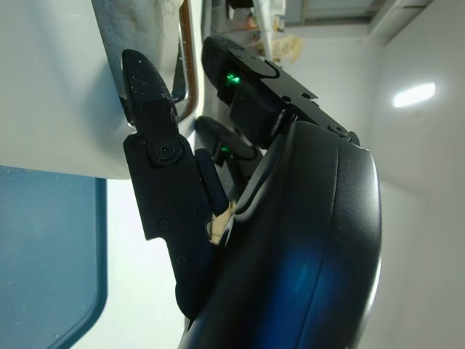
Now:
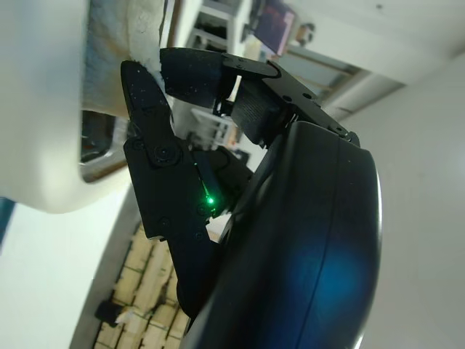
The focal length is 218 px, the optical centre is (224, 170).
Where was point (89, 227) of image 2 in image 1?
hidden
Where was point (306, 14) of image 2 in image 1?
out of view
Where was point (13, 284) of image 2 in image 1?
[126, 260]
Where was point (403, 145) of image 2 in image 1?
out of view
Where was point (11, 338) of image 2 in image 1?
[137, 304]
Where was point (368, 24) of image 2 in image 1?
out of view
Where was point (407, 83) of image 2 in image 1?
out of view
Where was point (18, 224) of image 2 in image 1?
[113, 212]
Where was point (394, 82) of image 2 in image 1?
out of view
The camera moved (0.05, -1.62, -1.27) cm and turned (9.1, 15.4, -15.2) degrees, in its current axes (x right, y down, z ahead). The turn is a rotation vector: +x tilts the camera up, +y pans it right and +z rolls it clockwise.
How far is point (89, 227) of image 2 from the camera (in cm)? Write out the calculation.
Same point in image 1: hidden, so can't triangulate
Estimated depth ≈ 44.1 cm
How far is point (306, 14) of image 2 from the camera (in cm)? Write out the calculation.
Same point in image 1: out of view, so can't triangulate
Estimated depth ≈ 244.5 cm
